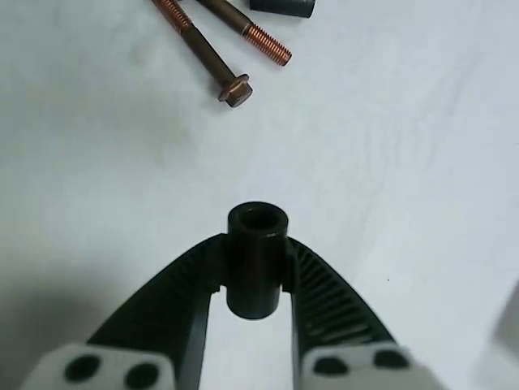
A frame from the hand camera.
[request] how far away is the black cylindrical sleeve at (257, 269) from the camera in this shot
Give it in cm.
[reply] 12.3 centimeters
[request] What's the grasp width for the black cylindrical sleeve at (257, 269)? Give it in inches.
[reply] 0.8 inches
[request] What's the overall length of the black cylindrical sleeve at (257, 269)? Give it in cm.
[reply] 4.3 centimeters
